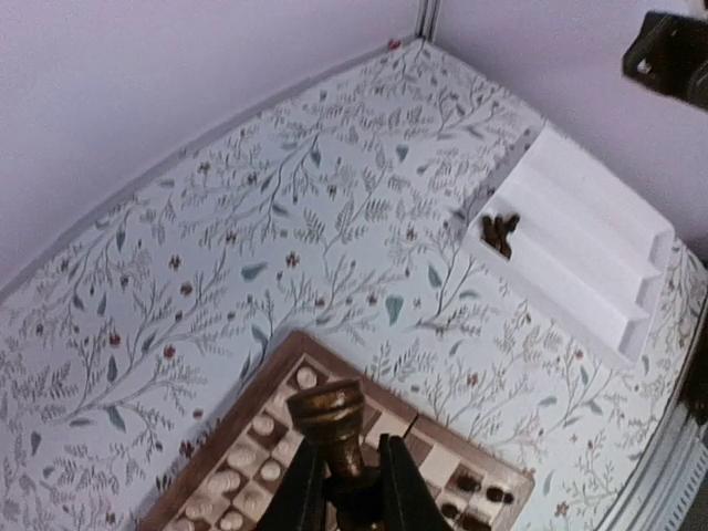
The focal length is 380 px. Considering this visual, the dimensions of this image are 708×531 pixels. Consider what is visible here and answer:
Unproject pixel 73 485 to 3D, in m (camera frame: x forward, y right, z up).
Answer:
(0.286, -0.306, -0.248)

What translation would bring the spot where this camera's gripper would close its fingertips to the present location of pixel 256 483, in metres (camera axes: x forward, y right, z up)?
(0.196, -0.085, -0.148)

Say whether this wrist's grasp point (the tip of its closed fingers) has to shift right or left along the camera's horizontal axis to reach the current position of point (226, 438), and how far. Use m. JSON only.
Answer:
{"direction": "left", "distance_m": 0.115}

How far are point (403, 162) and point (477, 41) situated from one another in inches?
14.44

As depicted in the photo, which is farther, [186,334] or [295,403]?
[186,334]

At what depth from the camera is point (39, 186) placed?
1.192ft

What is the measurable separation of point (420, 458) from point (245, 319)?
22.7 centimetres

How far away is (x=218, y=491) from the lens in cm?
28.3

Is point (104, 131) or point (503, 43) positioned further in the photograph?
point (503, 43)

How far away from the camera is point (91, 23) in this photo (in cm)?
28.6

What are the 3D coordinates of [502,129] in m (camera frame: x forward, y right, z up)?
(0.540, 0.240, 0.206)

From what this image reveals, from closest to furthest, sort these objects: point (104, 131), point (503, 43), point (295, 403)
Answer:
point (295, 403) < point (104, 131) < point (503, 43)

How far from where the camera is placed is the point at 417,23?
2.206 feet

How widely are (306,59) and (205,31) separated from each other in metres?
0.201

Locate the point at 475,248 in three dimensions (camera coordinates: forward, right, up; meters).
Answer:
(0.414, 0.142, 0.013)

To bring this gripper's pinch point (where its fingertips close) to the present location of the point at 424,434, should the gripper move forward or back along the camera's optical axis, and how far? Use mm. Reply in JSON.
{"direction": "forward", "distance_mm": 223}

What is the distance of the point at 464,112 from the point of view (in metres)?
0.554

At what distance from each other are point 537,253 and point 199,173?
0.456 metres

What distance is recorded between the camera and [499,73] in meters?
0.636

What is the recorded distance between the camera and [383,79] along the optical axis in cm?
58.3

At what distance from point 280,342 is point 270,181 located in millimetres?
211

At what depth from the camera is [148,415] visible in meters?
0.333

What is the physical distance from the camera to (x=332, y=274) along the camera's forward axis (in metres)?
0.416

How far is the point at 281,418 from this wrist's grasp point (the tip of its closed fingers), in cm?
25.2

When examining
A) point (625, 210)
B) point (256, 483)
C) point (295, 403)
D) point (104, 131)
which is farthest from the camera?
point (625, 210)

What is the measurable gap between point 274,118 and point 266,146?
58mm

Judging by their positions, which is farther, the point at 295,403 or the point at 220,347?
the point at 220,347
